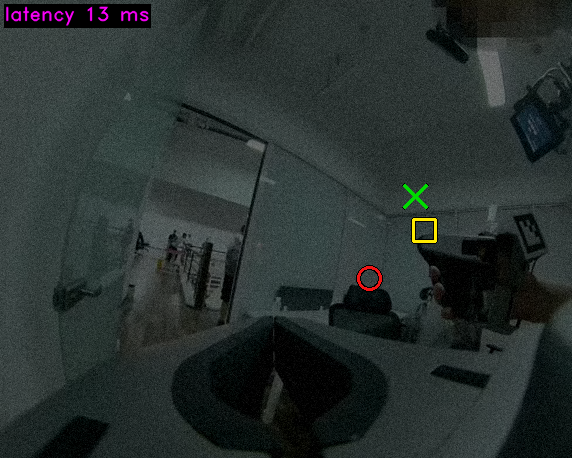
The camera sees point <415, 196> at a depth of 2.5 meters.
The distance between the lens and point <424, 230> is 2.3 meters.
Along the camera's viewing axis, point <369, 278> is 2.3 meters out.
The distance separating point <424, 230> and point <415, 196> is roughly 0.6 meters.
